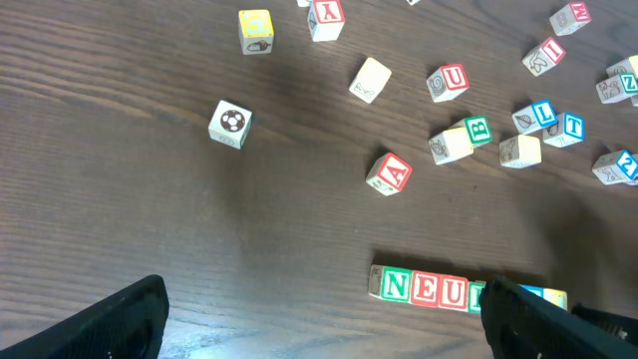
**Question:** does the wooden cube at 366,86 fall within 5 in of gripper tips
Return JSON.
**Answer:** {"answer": false}

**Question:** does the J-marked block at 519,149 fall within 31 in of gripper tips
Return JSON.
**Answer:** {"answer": true}

